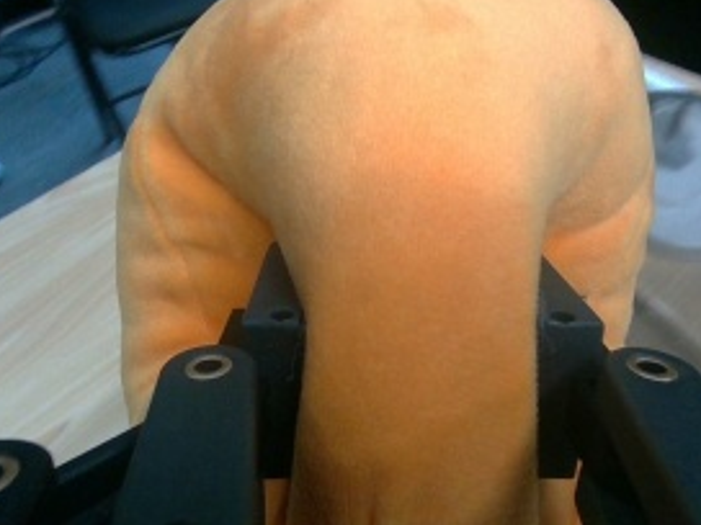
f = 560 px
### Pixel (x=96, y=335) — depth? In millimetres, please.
Around 365 mm

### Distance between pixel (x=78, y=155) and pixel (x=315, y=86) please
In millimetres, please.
Around 1602 mm

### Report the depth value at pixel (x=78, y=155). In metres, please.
Around 1.486 m

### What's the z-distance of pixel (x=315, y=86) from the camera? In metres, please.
Around 0.081 m

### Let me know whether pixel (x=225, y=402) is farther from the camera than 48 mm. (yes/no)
Yes

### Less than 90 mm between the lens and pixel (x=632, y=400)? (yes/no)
Yes

